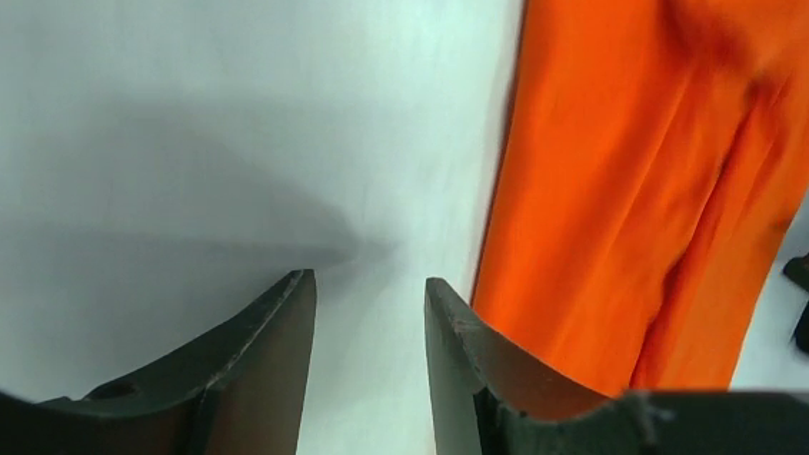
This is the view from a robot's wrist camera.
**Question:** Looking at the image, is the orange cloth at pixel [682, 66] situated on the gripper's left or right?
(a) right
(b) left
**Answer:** a

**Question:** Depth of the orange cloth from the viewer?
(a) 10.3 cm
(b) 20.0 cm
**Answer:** b

